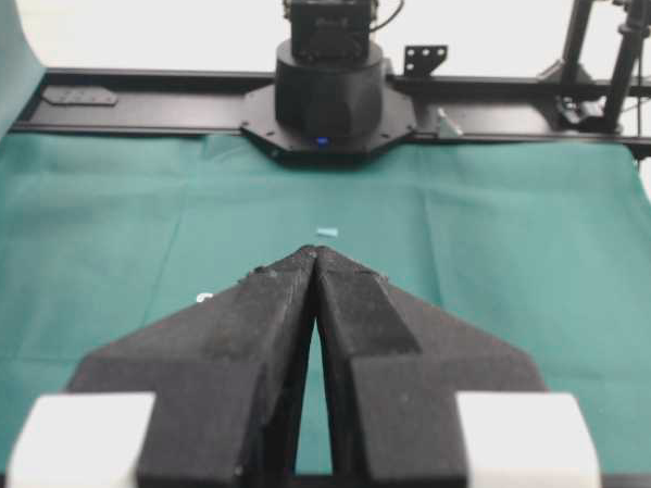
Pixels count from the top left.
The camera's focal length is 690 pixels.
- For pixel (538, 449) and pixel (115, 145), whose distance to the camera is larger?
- Pixel (115, 145).
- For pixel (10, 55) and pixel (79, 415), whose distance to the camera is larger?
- Pixel (10, 55).
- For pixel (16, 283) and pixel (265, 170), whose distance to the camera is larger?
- Pixel (265, 170).
